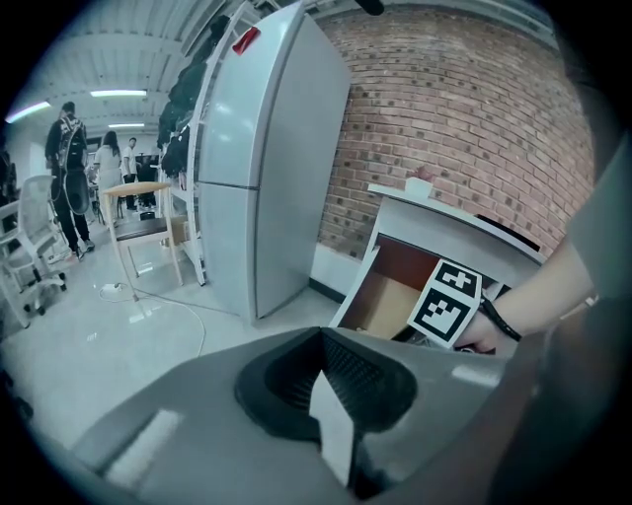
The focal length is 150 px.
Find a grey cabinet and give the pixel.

x=261, y=169

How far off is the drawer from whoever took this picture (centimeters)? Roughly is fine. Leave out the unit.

37

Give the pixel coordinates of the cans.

Not found

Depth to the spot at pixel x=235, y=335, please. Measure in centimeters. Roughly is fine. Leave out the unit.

64

